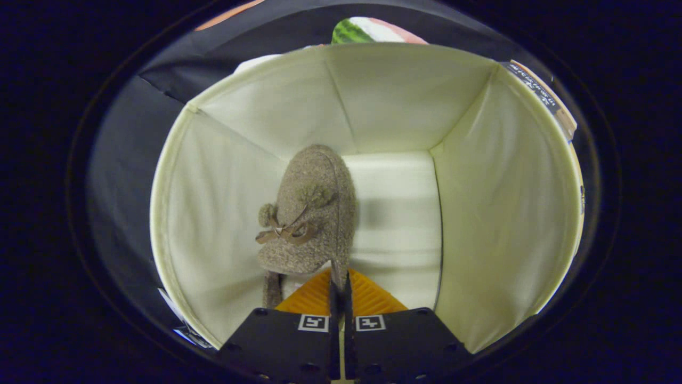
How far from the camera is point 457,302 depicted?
0.10m

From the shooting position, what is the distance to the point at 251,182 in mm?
145

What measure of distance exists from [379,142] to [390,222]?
0.10 meters

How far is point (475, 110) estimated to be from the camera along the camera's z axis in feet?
0.27

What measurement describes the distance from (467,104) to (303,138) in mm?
151

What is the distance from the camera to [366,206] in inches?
7.40

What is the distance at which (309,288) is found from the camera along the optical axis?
0.10 metres

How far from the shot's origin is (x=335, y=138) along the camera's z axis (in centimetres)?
16.1

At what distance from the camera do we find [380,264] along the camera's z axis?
6.59 inches

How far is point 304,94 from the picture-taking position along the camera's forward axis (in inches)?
3.68

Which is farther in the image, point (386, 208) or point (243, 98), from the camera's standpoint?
point (386, 208)

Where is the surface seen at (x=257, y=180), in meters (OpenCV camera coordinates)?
(-0.087, -0.017, 0.154)

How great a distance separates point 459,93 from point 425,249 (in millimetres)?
171

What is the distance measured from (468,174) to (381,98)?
0.10m

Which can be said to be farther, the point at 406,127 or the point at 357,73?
the point at 406,127

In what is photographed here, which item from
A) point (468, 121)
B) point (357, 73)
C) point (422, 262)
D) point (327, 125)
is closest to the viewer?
point (357, 73)

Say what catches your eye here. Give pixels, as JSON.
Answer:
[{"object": "white tag", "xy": [169, 302]}, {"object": "fuzzy brown shoe", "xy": [311, 213]}, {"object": "dark label strip", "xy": [538, 92]}, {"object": "cream storage box", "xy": [495, 213]}]

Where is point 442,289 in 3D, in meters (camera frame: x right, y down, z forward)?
(0.106, 0.119, 0.137)
